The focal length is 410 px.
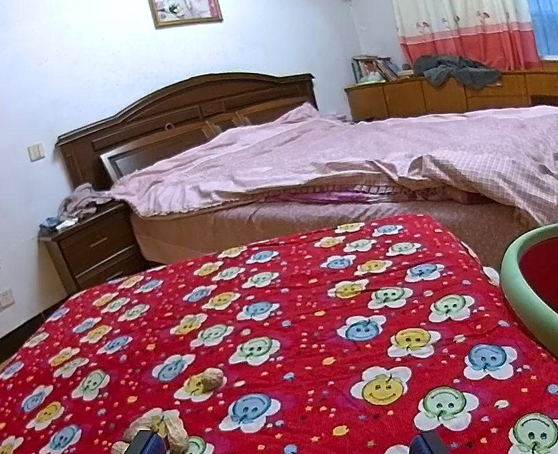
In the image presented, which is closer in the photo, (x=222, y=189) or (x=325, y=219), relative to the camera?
(x=325, y=219)

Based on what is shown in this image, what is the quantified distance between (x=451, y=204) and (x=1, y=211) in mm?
2061

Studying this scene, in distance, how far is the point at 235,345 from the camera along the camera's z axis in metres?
0.331

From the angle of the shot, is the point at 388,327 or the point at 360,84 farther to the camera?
the point at 360,84

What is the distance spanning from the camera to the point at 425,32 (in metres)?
3.249

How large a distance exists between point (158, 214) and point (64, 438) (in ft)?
5.161

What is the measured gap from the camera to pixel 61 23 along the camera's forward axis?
2.004 m

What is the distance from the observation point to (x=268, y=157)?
1.985 meters

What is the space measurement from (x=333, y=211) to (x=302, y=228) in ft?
0.379

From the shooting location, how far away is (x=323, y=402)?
23.8 centimetres

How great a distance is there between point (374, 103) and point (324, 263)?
11.238ft

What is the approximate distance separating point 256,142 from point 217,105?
55.0 cm

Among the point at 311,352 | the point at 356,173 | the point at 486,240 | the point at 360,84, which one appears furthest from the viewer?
the point at 360,84

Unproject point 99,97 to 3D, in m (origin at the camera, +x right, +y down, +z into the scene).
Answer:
(-1.036, -0.813, 2.207)

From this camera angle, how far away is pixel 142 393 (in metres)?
0.296

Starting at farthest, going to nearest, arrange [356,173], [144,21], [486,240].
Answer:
[144,21]
[356,173]
[486,240]

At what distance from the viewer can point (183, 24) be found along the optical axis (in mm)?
2570

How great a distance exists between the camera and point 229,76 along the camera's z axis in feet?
9.136

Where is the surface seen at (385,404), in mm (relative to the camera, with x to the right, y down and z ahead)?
(63, 102, 221)

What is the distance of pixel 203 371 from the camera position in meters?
0.305

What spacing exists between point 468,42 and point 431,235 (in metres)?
3.320

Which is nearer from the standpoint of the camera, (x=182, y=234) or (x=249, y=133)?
(x=182, y=234)

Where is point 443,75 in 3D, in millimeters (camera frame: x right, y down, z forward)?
(1275, -1287, 3012)
